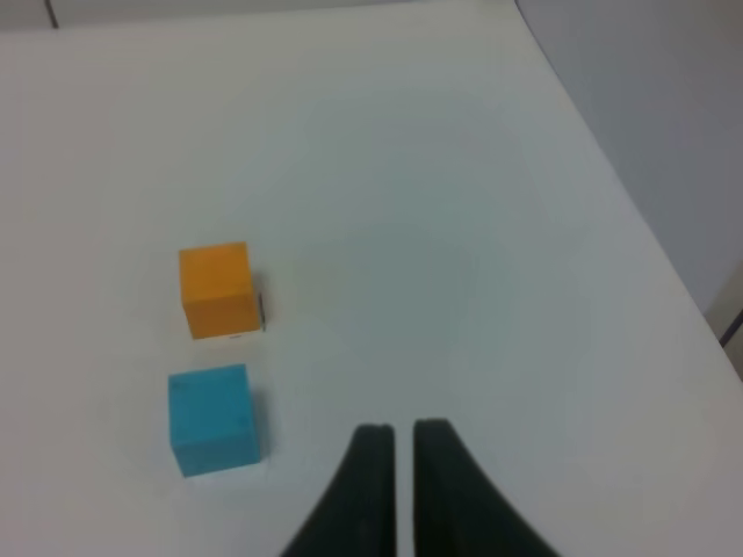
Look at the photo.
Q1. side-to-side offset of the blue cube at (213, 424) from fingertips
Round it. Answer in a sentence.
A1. Centering the tool tip on the blue cube at (213, 424) calls for a sideways translation of 3 inches to the left.

